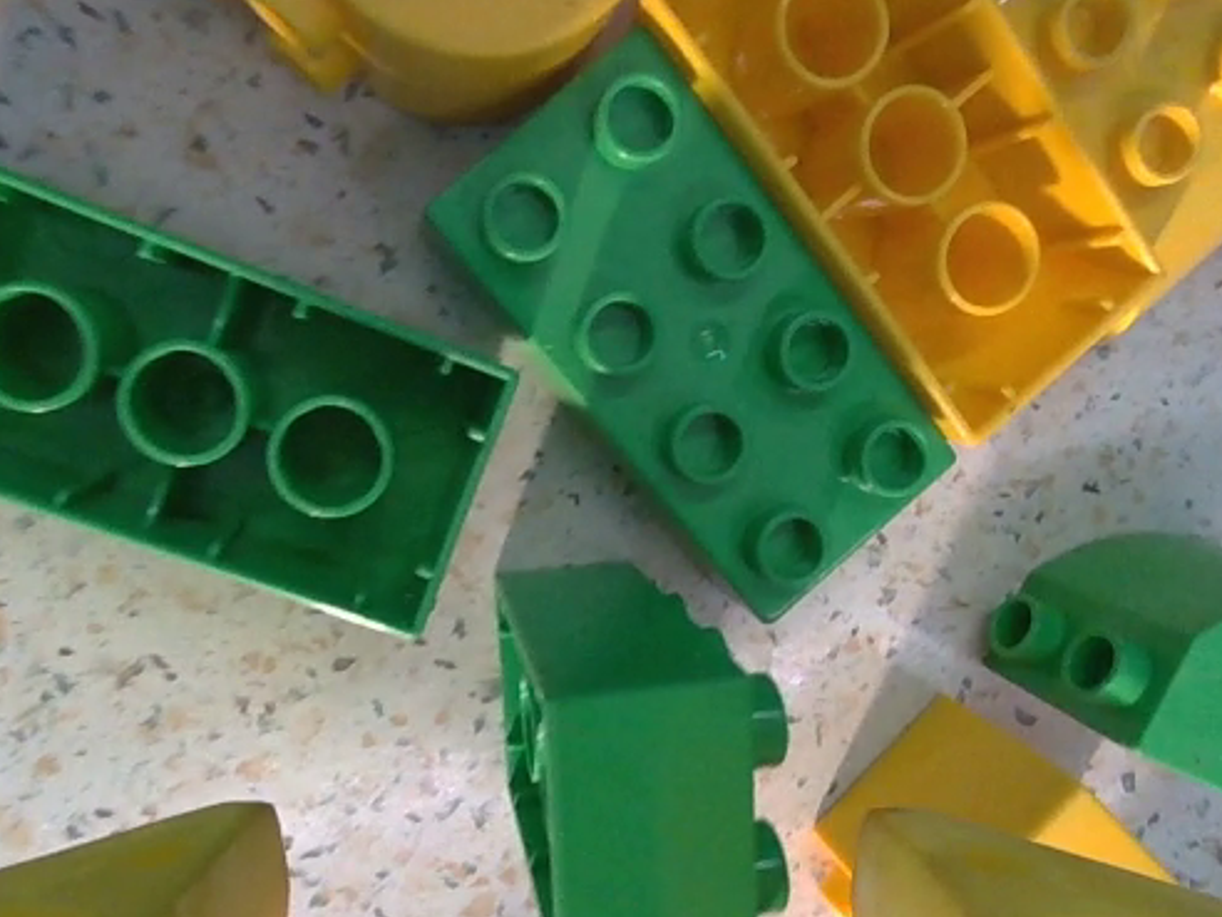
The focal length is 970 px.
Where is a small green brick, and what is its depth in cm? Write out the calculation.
Pixel: (671, 306)
Edges: (529, 120), (865, 538)
Span in pixels = √((865 − 529)² + (538 − 120)²) = 536 px
Real span ≈ 6.2 cm
Distance from the camera = focal length × real span ÷ span in pixels = 970 × 6.2 ÷ 536 = 11.2 cm
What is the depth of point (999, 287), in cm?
11.4
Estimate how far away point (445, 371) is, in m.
0.116
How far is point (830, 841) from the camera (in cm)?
13.9
